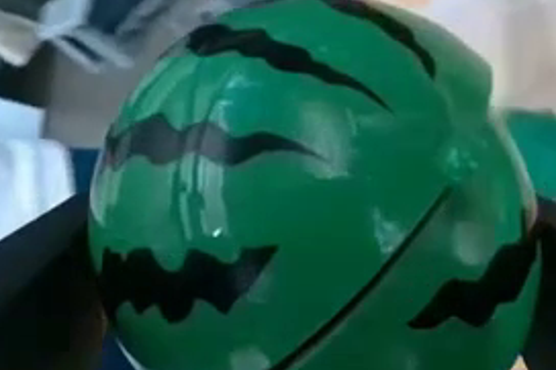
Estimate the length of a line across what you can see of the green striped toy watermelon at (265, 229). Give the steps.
Physical size: about 5.0 cm
Edge pixels: (90, 229), (528, 229)
Size in the image = 528 - 90 = 438 px
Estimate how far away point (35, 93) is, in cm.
367.5
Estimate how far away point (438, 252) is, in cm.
6.7
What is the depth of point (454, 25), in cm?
32.6
